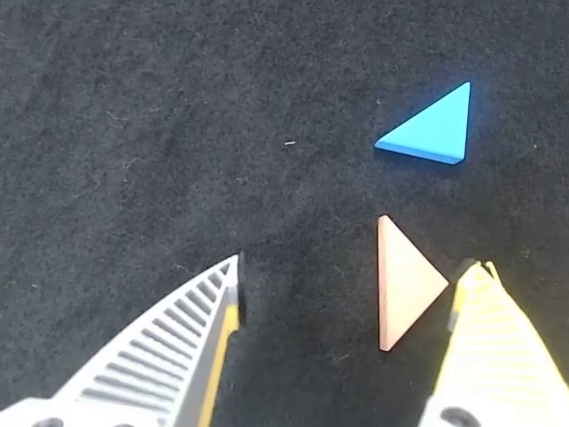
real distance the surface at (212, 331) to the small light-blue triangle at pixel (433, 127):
5 inches
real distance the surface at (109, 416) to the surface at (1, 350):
4 inches
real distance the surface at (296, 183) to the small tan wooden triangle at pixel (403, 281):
2 inches
